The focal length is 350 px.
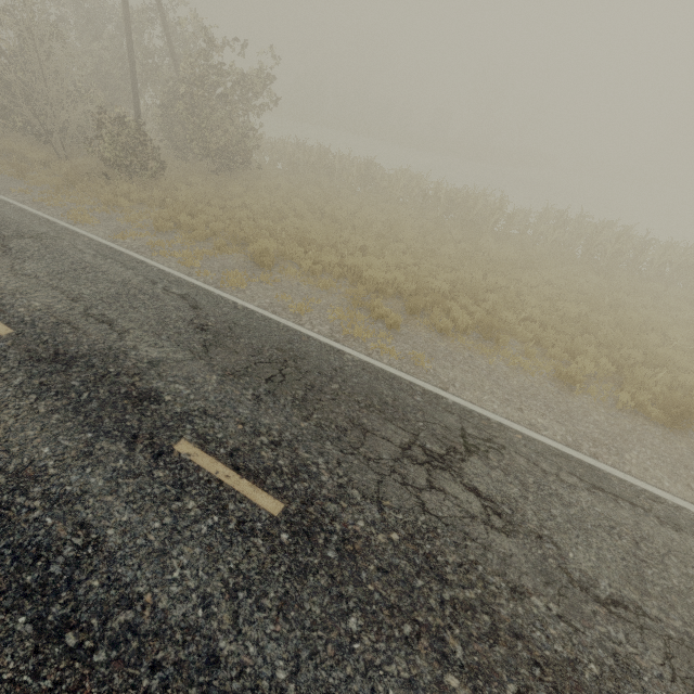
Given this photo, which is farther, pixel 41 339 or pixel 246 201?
pixel 246 201

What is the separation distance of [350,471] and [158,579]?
2489mm

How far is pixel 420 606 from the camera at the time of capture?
3.72 metres

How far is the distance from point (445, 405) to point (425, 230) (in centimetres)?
1112

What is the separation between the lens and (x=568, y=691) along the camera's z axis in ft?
11.0

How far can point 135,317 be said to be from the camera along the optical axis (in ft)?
23.0

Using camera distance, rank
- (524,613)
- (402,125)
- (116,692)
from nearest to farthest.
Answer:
(116,692)
(524,613)
(402,125)

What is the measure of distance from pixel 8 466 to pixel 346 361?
5.13m

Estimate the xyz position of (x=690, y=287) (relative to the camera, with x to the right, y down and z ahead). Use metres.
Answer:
(14.36, -2.47, 14.52)

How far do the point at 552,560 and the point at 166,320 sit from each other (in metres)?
7.58

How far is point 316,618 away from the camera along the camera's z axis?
3.51 m

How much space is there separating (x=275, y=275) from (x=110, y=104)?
15586 mm

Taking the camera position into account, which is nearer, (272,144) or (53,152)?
(53,152)

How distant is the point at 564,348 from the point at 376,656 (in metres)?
8.63

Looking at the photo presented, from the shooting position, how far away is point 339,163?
2050 centimetres

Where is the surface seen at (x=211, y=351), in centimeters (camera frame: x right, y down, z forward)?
(-255, 9, 654)

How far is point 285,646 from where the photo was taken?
3.30 m

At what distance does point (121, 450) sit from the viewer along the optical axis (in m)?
4.64

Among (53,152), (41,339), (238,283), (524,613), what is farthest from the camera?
(53,152)

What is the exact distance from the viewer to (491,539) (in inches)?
175

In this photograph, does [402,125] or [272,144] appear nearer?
[272,144]

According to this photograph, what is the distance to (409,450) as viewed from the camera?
17.7 feet

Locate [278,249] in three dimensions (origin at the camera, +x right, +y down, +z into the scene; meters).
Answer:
(-2.33, -3.28, 11.72)
